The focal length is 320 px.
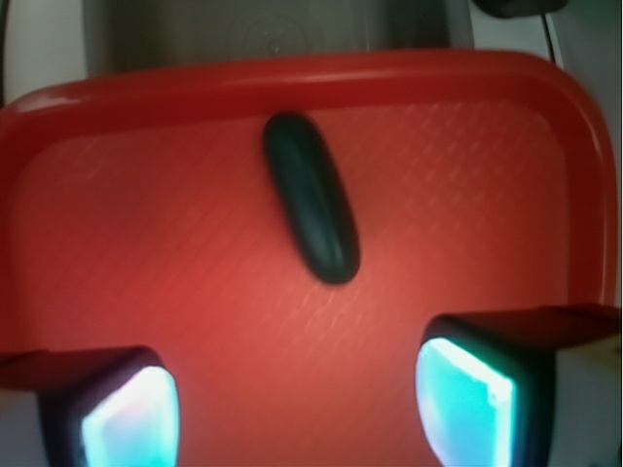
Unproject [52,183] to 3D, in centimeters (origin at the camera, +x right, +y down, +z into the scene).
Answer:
(-11.6, -2.6, 14.6)

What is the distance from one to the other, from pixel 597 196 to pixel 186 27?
0.734 feet

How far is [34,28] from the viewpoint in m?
0.14

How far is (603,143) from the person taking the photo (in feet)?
0.48

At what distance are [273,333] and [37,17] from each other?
19.9cm

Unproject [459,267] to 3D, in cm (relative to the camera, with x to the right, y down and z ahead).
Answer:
(8.6, 1.5, 16.6)

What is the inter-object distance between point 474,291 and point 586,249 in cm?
6.3

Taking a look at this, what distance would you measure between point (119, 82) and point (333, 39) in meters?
0.10

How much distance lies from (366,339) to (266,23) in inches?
6.54

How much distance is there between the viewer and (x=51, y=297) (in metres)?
0.15

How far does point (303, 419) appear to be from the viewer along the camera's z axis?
164 mm

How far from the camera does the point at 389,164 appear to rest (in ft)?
0.52

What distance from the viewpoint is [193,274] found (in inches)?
6.09

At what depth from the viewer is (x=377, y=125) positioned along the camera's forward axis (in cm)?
15.7

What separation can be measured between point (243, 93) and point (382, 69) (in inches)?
2.45

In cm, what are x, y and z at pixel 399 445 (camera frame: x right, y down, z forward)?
(5.7, 11.4, 17.0)

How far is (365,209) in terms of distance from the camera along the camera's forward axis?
0.523 feet

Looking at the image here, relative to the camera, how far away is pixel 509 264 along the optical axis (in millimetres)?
167
